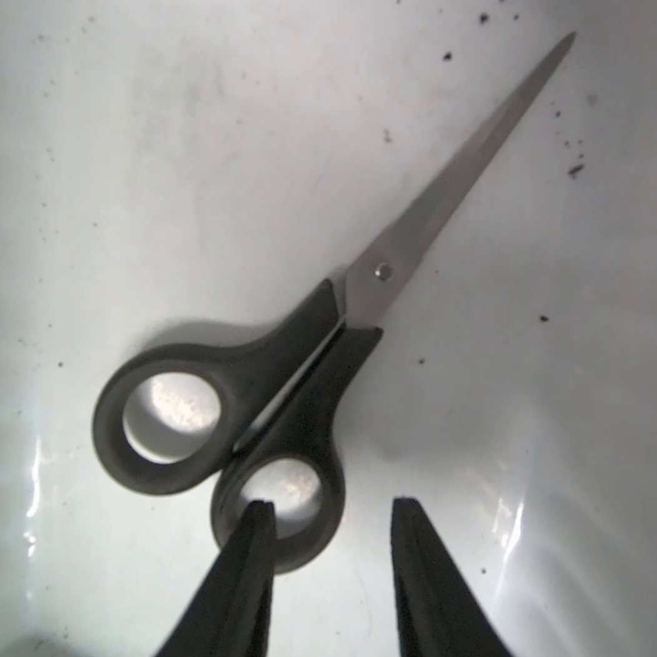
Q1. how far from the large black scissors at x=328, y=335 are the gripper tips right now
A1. roughly 4.3 centimeters

